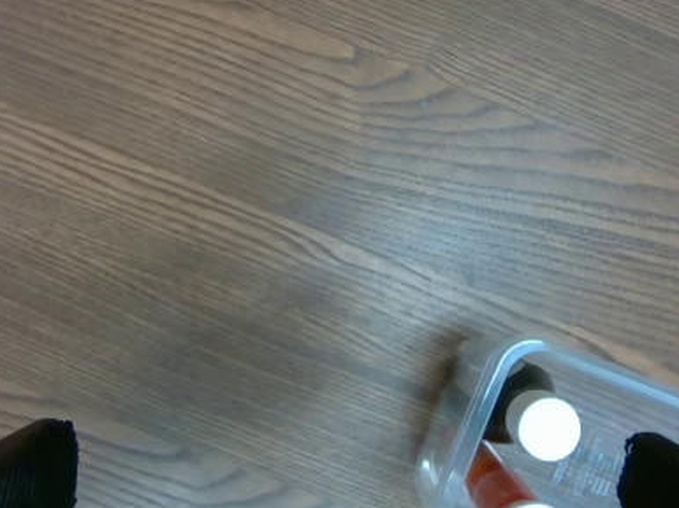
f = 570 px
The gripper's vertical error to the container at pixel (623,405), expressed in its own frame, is 190 mm down.
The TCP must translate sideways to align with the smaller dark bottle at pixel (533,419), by 87 mm to the right.
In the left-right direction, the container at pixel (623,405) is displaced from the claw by 187 mm to the right.
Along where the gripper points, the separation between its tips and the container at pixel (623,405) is 229 mm.
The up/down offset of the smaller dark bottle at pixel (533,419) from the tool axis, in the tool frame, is 113 mm down.
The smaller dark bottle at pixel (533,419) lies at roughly 263 mm from the camera.
